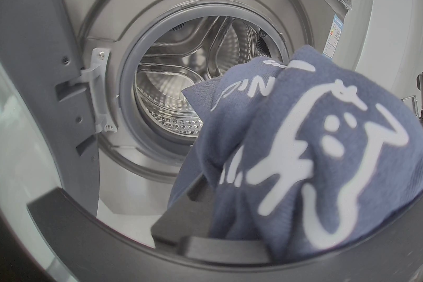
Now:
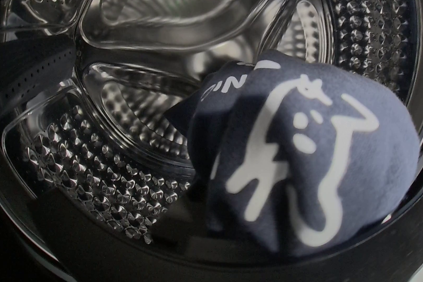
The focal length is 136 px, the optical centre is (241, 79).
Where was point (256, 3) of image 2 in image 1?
[206, 29]
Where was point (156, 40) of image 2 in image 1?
[165, 51]
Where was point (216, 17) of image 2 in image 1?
[189, 39]
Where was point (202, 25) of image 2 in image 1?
[184, 43]
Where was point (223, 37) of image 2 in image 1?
[193, 47]
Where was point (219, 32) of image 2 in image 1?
[191, 45]
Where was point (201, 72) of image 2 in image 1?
[186, 62]
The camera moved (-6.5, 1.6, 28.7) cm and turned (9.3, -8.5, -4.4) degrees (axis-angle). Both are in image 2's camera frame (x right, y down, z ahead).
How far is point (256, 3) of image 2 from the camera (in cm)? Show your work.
In image 1: (206, 29)
Lens distortion: too large to triangulate
Depth by eye ≈ 19.9 cm
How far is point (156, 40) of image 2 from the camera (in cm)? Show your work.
In image 1: (165, 51)
Lens distortion: too large to triangulate
Depth by eye ≈ 17.1 cm
